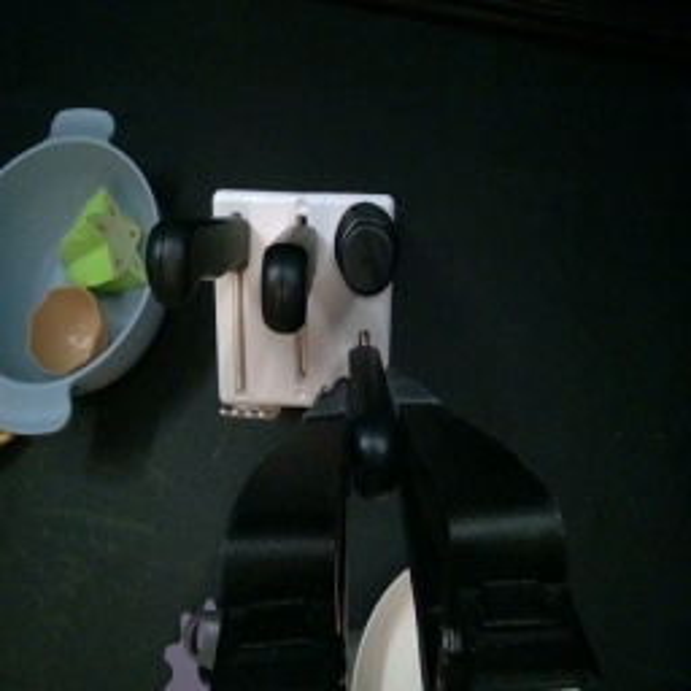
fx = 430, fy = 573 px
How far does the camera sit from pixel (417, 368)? 28.1 centimeters
